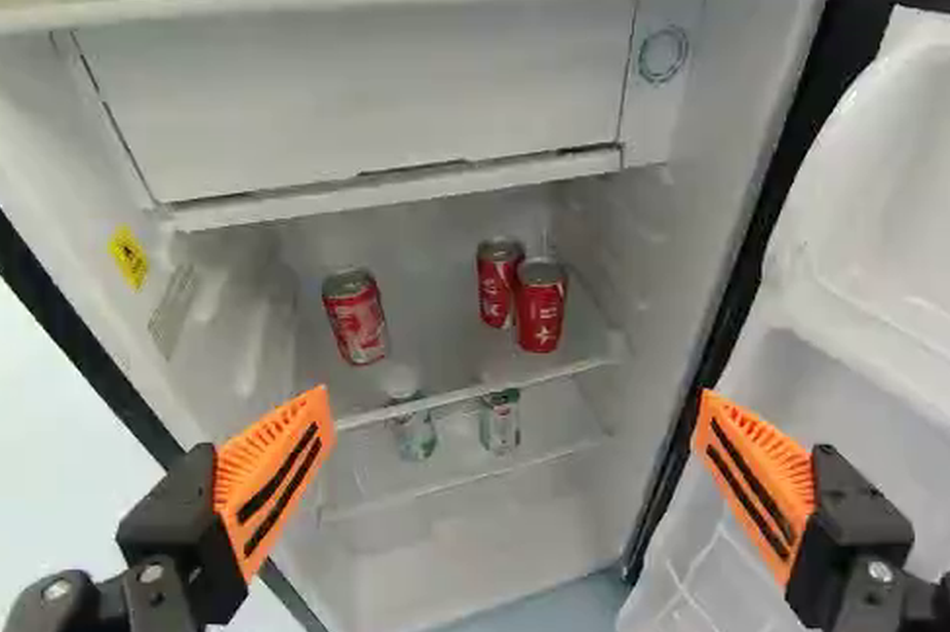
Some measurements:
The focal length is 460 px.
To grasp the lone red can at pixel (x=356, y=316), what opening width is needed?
6 cm

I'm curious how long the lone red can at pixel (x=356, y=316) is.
11 cm

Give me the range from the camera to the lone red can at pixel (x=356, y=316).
50 cm

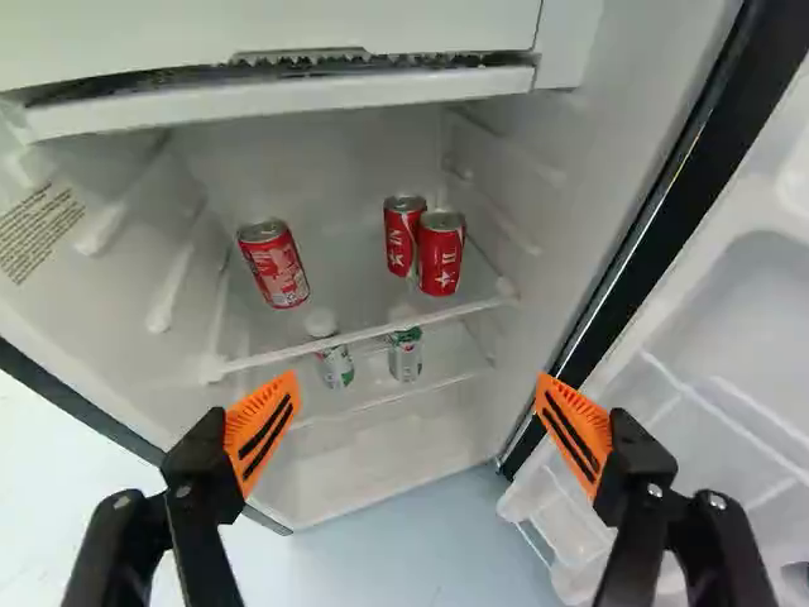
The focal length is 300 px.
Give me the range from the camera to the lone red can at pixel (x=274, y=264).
35 cm

